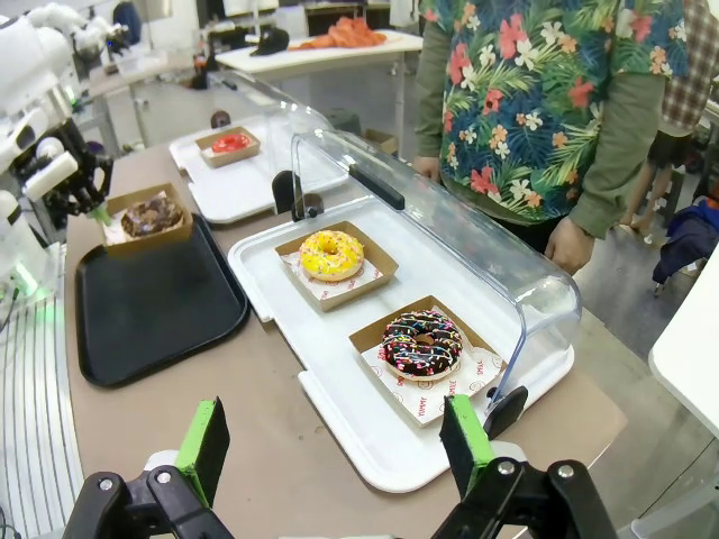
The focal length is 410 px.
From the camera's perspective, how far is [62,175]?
0.386 metres

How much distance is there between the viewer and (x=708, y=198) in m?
1.581

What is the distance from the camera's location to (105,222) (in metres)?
0.531

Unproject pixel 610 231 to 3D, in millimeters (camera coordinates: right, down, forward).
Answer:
(1429, -261, 2015)

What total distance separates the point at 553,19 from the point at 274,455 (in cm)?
67.7

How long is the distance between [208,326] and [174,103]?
3.686 m

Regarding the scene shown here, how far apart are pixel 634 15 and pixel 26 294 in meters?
1.309

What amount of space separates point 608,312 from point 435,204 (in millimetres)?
1601

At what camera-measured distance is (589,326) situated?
4.759 feet

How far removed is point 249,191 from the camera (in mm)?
760

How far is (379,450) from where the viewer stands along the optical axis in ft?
1.289

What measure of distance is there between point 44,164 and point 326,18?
1998mm

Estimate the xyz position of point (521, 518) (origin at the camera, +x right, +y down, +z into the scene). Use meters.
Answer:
(0.041, 0.062, 0.086)

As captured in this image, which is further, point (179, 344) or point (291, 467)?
point (179, 344)

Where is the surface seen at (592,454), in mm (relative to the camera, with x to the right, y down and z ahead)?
(258, 196, 371)

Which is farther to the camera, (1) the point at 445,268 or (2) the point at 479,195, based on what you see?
(2) the point at 479,195

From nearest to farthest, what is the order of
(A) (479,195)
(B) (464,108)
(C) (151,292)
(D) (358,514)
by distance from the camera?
(D) (358,514) < (C) (151,292) < (B) (464,108) < (A) (479,195)

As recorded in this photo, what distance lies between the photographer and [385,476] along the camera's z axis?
0.350 meters

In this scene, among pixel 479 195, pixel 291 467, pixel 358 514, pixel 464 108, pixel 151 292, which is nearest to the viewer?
pixel 358 514

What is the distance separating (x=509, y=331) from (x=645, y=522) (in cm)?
54.4

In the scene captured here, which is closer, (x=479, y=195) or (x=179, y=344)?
(x=179, y=344)

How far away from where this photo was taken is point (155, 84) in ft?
13.035

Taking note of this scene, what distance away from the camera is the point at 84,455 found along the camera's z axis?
1.247ft
